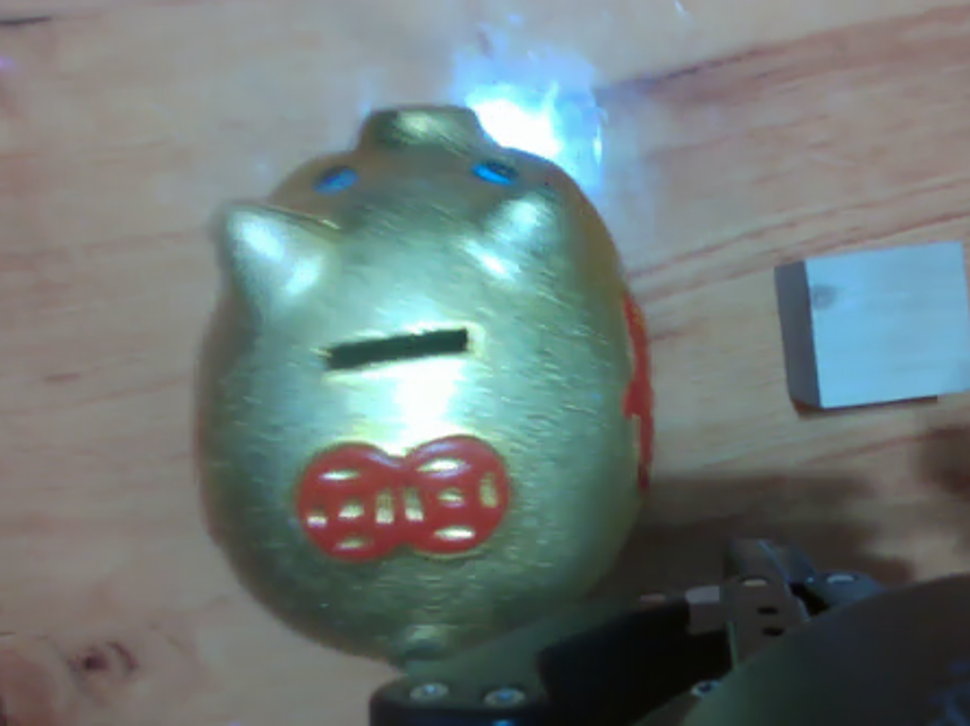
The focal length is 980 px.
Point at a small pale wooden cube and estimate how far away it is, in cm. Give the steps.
Pixel: (879, 323)
Opposite edges: (783, 337), (969, 317)
Size in the image = √((969 - 783)² + (337 - 317)²) = 187 px
Actual size ≈ 6.2 cm
Depth = focal length × actual size / size in the image = 980 × 6.2 / 187 = 32.5 cm
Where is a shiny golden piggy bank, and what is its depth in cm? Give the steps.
Pixel: (417, 378)
Opposite edges: (197, 388), (650, 388)
Size in the image = 650 - 197 = 453 px
Actual size ≈ 12.0 cm
Depth = focal length × actual size / size in the image = 980 × 12.0 / 453 = 26.0 cm
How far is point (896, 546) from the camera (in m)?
0.366
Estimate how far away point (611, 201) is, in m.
0.359
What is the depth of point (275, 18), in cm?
35.2
